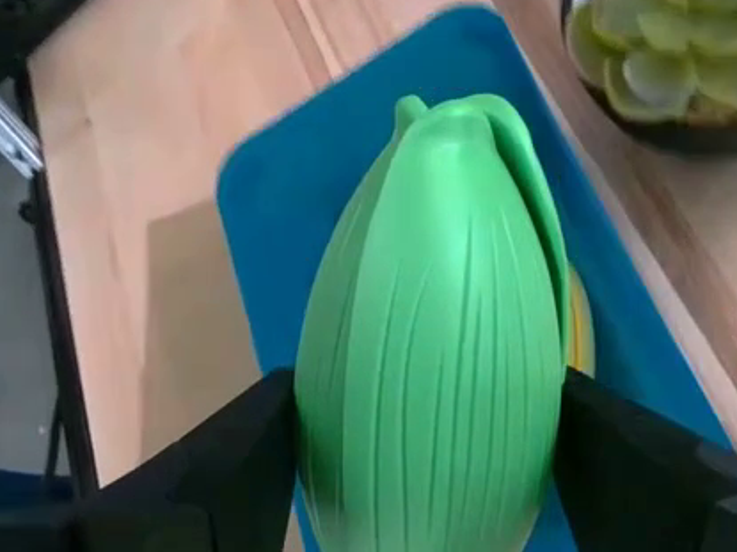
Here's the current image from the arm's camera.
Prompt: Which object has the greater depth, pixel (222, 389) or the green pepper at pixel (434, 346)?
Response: In this photo, of pixel (222, 389) and the green pepper at pixel (434, 346), the more distant one is pixel (222, 389).

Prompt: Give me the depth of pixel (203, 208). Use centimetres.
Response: In this image, the depth of pixel (203, 208) is roughly 33.8 cm.

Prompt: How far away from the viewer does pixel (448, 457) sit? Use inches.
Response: The camera is separated from pixel (448, 457) by 3.1 in.

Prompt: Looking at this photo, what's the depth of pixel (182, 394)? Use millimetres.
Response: Relative to the camera, pixel (182, 394) sits at a depth of 314 mm.

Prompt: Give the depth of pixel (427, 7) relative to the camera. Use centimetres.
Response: In camera coordinates, pixel (427, 7) has a depth of 29.5 cm.

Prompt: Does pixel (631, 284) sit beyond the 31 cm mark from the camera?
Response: no

